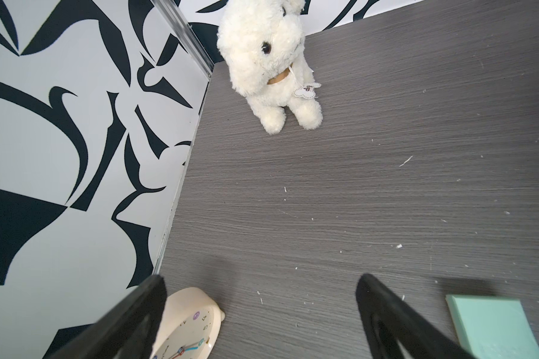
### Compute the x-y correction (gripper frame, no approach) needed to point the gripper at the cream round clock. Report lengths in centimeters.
left 8.1, down 17.9

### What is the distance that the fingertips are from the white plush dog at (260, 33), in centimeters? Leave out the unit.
26.0

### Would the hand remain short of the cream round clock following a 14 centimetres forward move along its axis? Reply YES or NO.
NO.

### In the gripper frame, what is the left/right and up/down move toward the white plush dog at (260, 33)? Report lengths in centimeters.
right 0.4, up 12.0

